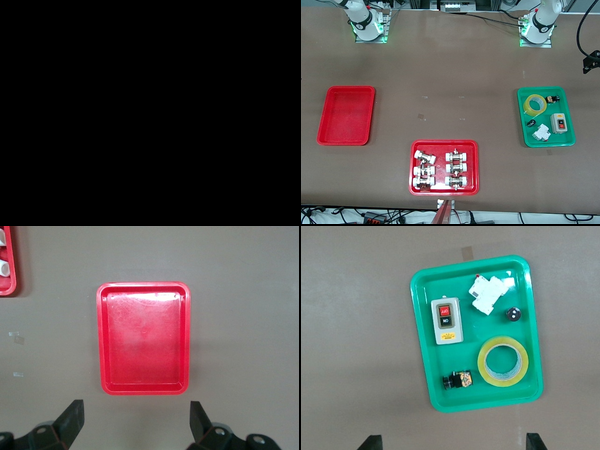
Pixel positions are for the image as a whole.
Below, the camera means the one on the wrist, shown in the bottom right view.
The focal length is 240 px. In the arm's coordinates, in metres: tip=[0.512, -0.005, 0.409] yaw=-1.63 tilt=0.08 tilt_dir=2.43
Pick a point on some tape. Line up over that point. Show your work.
Tape: at (503, 361)
Spot straight below the gripper: (475, 346)
Gap right in the image: about 0.065 m
Gap up in the image: about -0.038 m
Image right, in the arm's axes = (cos(yaw), sin(yaw)) = (cos(-1.63), sin(-1.63)) = (-0.059, -0.998)
Image up, in the arm's axes = (-sin(yaw), cos(yaw)) = (0.998, -0.059)
Move = gap right * image right + gap up * image up = 0.065 * (-0.059, -0.998) + (-0.038) * (0.998, -0.059) = (-0.042, -0.063) m
Goal = tip + move = (0.512, -0.005) + (-0.042, -0.063) = (0.470, -0.068) m
Distance to move = sqrt((-0.042)^2 + (-0.063)^2) = 0.076 m
Lined up already (within 0.02 m)? 0.076 >= 0.02, so no
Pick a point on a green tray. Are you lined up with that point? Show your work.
Green tray: at (422, 319)
Spot straight below the gripper: (475, 346)
Gap right in the image: about -0.115 m
Gap up in the image: about 0.066 m
Image right, in the arm's axes = (cos(yaw), sin(yaw)) = (cos(-1.63), sin(-1.63)) = (-0.059, -0.998)
Image up, in the arm's axes = (-sin(yaw), cos(yaw)) = (0.998, -0.059)
Move = gap right * image right + gap up * image up = -0.115 * (-0.059, -0.998) + 0.066 * (0.998, -0.059) = (0.073, 0.111) m
Goal = tip + move = (0.512, -0.005) + (0.073, 0.111) = (0.585, 0.106) m
Distance to move = sqrt(0.073^2 + 0.111^2) = 0.133 m
Lined up (within 0.02 m)? 0.133 >= 0.02, so no
